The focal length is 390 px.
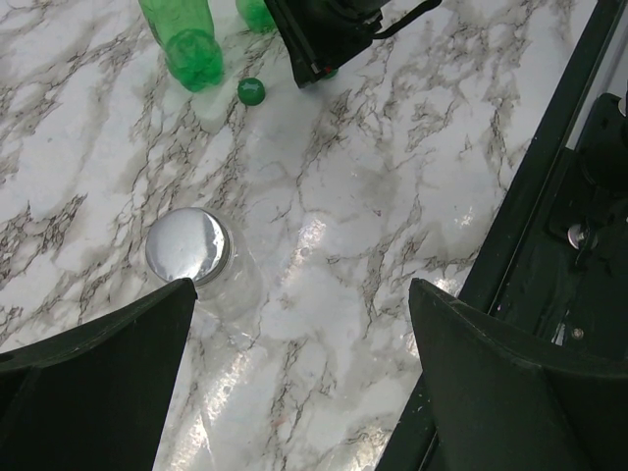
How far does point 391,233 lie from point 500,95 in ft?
0.726

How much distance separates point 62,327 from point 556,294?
1.552 ft

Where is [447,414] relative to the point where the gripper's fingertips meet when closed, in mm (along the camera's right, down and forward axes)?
(43, 30, -42)

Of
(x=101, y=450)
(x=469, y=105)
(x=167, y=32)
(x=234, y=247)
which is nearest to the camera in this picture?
(x=101, y=450)

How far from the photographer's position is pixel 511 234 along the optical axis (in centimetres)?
39.5

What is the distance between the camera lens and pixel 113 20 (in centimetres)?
46.1

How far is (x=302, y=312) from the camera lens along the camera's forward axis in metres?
0.363

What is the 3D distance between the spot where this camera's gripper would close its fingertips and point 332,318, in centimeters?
22.1

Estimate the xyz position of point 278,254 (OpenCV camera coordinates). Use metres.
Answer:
(-0.038, 0.014, 0.379)

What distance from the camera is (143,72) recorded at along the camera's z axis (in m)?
0.440

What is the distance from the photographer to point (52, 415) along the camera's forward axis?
7.2 cm

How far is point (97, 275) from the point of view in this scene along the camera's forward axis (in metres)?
0.367

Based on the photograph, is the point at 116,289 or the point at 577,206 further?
the point at 577,206

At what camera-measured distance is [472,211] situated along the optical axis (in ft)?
1.313

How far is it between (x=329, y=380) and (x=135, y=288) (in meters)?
0.201

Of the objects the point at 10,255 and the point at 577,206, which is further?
the point at 577,206

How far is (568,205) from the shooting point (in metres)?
0.399

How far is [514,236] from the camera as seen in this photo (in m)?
0.395

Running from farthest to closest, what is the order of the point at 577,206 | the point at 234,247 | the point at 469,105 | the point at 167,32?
the point at 469,105 > the point at 577,206 > the point at 167,32 > the point at 234,247

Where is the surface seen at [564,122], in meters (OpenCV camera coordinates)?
(0.286, -0.136, 0.438)

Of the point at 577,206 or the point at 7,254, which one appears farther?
the point at 577,206

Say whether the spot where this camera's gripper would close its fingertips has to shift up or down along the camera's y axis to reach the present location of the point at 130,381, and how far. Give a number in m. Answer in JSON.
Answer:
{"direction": "down", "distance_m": 0.019}

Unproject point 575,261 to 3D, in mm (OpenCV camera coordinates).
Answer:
(262, 22, 385)

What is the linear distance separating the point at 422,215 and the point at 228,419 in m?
0.268

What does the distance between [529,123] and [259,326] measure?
1.227ft

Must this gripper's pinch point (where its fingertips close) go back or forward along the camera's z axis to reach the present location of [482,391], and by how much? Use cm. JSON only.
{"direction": "back", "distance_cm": 6.5}

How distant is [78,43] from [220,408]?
1.454 ft
